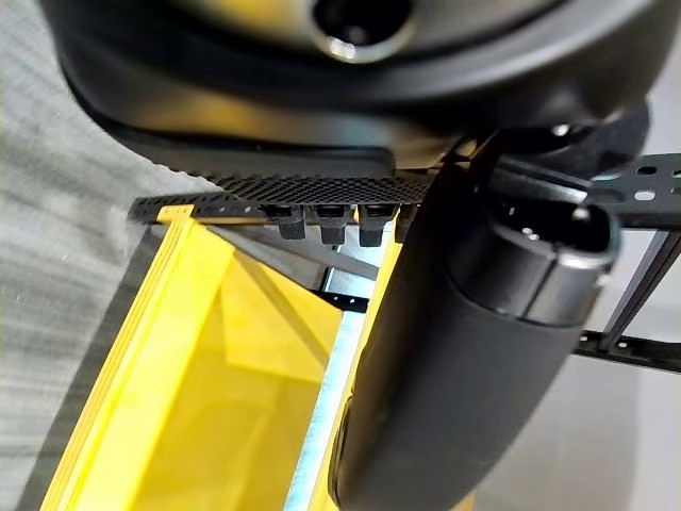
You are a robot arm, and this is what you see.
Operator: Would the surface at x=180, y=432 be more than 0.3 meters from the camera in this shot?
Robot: yes
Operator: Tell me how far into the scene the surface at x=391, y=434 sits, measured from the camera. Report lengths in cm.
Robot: 7.7 centimeters
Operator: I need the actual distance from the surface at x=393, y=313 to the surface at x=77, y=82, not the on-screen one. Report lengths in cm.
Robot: 7.1 centimeters
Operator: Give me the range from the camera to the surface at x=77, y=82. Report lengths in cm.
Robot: 5.3 centimeters
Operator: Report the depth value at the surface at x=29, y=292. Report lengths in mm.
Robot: 507 millimeters
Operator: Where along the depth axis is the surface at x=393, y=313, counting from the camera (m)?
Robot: 0.072 meters
